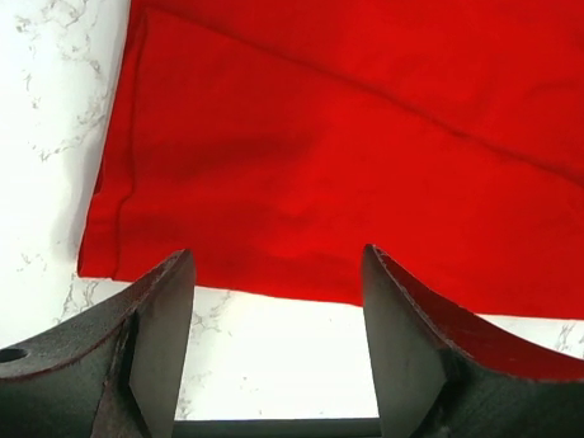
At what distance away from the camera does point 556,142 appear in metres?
0.37

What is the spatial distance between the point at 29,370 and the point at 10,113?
195 millimetres

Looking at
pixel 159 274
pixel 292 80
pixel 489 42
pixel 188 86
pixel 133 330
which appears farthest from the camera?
pixel 489 42

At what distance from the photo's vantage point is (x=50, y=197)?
0.24 metres

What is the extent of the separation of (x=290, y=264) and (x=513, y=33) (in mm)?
210

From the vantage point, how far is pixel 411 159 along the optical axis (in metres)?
0.32

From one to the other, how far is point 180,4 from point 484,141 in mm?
223

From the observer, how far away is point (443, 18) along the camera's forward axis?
11.69 inches

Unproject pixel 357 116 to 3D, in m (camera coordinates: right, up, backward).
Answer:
(0.039, 0.061, -0.296)

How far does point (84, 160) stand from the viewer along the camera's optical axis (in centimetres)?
24.0

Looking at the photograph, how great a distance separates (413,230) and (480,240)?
66mm

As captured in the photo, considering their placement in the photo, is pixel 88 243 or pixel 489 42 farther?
pixel 489 42

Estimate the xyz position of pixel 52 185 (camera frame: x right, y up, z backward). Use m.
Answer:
(-0.116, 0.016, -0.238)

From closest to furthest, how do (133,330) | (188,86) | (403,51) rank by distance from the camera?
(133,330) → (188,86) → (403,51)

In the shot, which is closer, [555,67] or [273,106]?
[273,106]

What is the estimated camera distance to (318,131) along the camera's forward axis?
28.8 cm

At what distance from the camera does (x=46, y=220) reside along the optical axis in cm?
24.2

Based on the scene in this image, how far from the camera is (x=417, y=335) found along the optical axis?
88 mm

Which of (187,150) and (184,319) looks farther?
(187,150)

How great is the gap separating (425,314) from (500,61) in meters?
0.29

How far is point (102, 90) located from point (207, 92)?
5.2cm

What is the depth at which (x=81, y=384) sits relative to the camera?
2.57 inches

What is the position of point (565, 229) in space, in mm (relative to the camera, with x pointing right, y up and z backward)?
(224, -8, -410)
